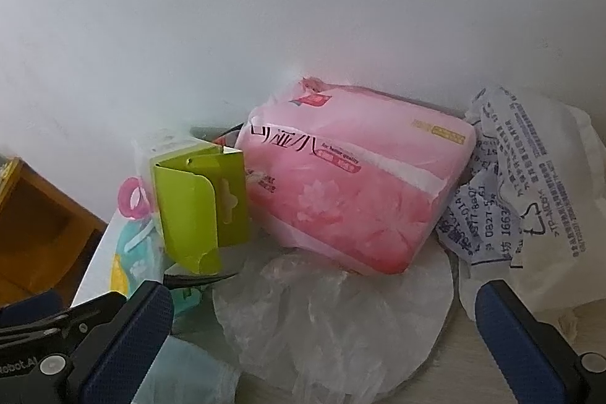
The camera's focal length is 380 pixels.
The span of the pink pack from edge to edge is 125 millimetres.
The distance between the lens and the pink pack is 201 millimetres.
